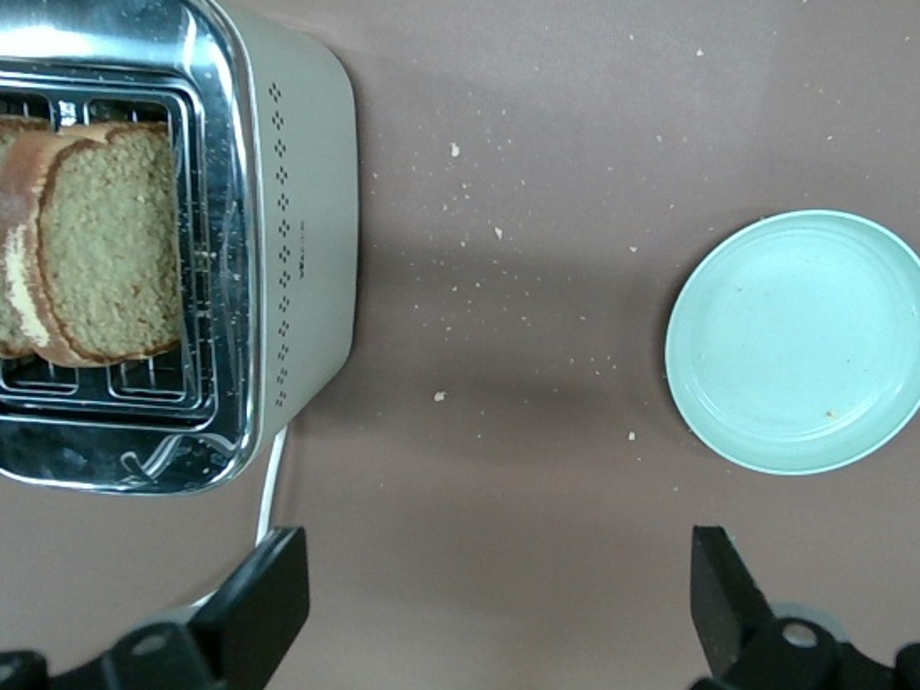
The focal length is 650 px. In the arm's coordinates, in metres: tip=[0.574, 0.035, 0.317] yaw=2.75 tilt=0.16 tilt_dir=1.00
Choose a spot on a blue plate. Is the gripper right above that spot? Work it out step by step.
Blue plate: pixel (808, 324)
Going straight down, the gripper lands at: (540, 272)
Error right in the picture ≈ 0.197 m
Error up in the picture ≈ -0.043 m
Picture right, in the arm's axes = (cos(yaw), sin(yaw)) = (cos(2.75), sin(2.75)) = (-0.924, 0.382)
Picture up, in the arm's axes = (-sin(yaw), cos(yaw)) = (-0.382, -0.924)
Move = error right * picture right + error up * picture up = 0.197 * (-0.924, 0.382) + (-0.043) * (-0.382, -0.924) = (-0.166, 0.115) m
New position = tip + move = (0.574, 0.035) + (-0.166, 0.115) = (0.408, 0.150) m
Length of the move = sqrt((-0.166)^2 + 0.115^2) = 0.202 m
Lined up (within 0.02 m)? 0.202 >= 0.02, so no
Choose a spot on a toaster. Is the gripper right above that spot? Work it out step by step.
Toaster: pixel (106, 42)
Going straight down, the gripper lands at: (540, 272)
Error right in the picture ≈ -0.174 m
Error up in the picture ≈ 0.140 m
Picture right, in the arm's axes = (cos(yaw), sin(yaw)) = (cos(2.75), sin(2.75)) = (-0.924, 0.382)
Picture up, in the arm's axes = (-sin(yaw), cos(yaw)) = (-0.382, -0.924)
Move = error right * picture right + error up * picture up = -0.174 * (-0.924, 0.382) + 0.140 * (-0.382, -0.924) = (0.107, -0.196) m
New position = tip + move = (0.574, 0.035) + (0.107, -0.196) = (0.681, -0.161) m
Length of the move = sqrt(0.107^2 + (-0.196)^2) = 0.223 m
Lined up (within 0.02 m)? 0.223 >= 0.02, so no
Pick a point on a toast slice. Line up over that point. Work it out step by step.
Toast slice: pixel (91, 261)
Going straight down, the gripper lands at: (540, 272)
Error right in the picture ≈ -0.179 m
Error up in the picture ≈ 0.053 m
Picture right, in the arm's axes = (cos(yaw), sin(yaw)) = (cos(2.75), sin(2.75)) = (-0.924, 0.382)
Picture up, in the arm's axes = (-sin(yaw), cos(yaw)) = (-0.382, -0.924)
Move = error right * picture right + error up * picture up = -0.179 * (-0.924, 0.382) + 0.053 * (-0.382, -0.924) = (0.145, -0.117) m
New position = tip + move = (0.574, 0.035) + (0.145, -0.117) = (0.719, -0.082) m
Length of the move = sqrt(0.145^2 + (-0.117)^2) = 0.186 m
Lined up already (within 0.02 m)? 0.186 >= 0.02, so no
